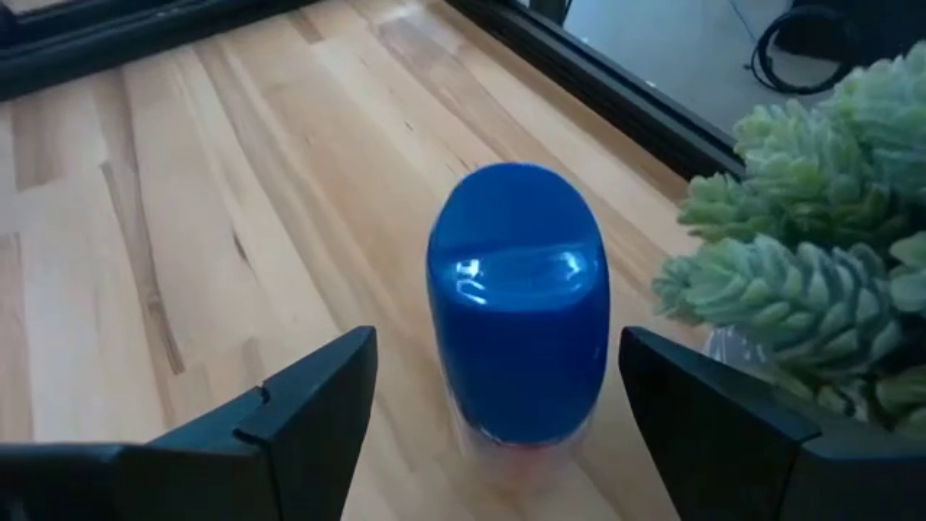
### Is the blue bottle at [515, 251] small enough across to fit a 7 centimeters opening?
yes

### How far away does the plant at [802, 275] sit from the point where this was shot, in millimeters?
Somewhere near 84 millimeters.

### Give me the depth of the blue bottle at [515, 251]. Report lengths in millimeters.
Around 96 millimeters.

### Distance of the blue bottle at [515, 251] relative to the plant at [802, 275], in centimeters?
The distance is about 5.2 centimeters.

